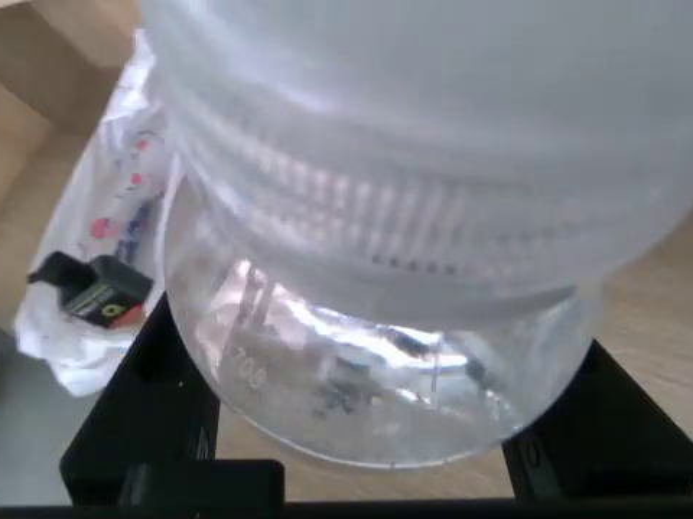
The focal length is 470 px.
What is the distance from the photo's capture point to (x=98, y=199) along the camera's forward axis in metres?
0.520

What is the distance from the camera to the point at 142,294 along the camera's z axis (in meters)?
0.428

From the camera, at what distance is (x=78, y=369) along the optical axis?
41.9 centimetres

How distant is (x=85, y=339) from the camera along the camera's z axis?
41.7cm

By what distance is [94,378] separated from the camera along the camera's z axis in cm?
42.0
